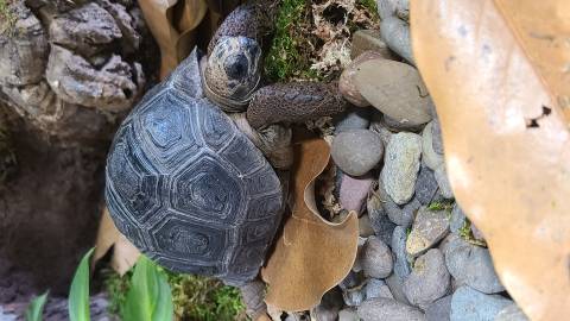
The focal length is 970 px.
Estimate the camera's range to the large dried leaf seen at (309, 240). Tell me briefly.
I'd say 58.7 cm.

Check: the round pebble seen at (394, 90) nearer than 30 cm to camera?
nope

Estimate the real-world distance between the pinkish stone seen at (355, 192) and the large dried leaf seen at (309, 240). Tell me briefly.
I get 4.4 cm.

